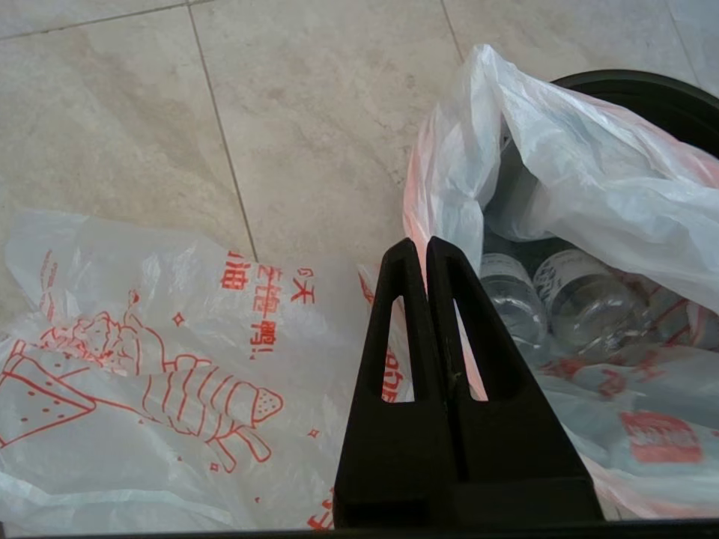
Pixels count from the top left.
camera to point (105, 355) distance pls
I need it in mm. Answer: 431 millimeters.
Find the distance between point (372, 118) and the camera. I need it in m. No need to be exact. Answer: 0.59 meters.
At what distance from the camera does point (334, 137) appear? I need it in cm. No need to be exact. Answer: 58 centimeters.
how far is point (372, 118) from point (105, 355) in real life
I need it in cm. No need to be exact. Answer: 38 centimeters.
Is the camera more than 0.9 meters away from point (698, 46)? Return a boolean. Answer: False
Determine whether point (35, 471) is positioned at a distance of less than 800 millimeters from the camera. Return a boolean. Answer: True
